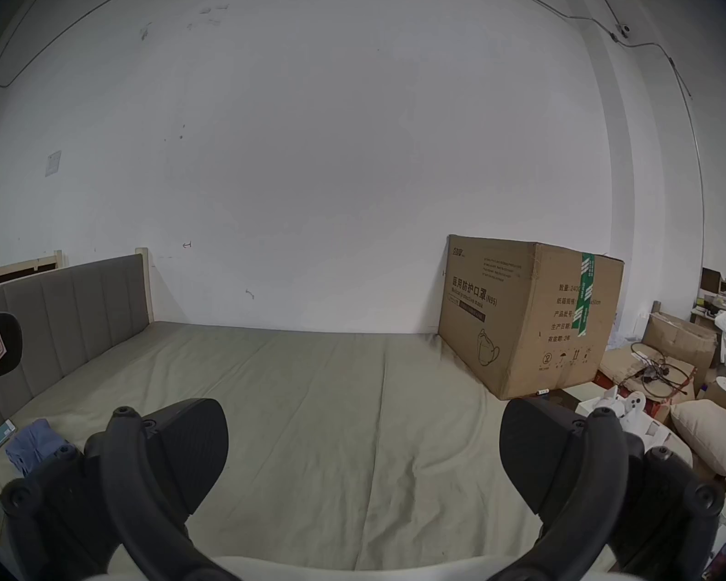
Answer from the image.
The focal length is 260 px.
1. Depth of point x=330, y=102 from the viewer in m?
0.982 metres
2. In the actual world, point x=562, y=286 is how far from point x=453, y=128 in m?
0.896 metres
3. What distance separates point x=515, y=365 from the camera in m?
0.682 metres
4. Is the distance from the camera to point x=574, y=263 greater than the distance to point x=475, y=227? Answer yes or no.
no
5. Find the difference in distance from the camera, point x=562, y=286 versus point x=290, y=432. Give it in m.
0.092 metres
